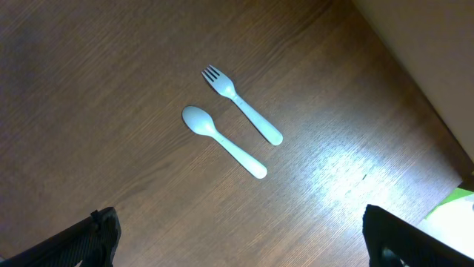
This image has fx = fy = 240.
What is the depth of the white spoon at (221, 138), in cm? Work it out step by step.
True size ≈ 15.9 cm
Edges: (184, 110), (267, 172)
Size in pixels = √((267 - 184)² + (172 - 110)²) = 104 px
Distance from the camera = focal length × true size / size in pixels = 240 × 15.9 / 104 = 36.7 cm
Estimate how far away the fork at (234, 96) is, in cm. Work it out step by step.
True size ≈ 15.8 cm
Edges: (206, 68), (280, 142)
Size in pixels = √((280 - 206)² + (142 - 68)²) = 105 px
Distance from the camera = focal length × true size / size in pixels = 240 × 15.8 / 105 = 36.1 cm
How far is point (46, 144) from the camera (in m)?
0.341
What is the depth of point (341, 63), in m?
0.379
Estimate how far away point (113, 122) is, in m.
0.348
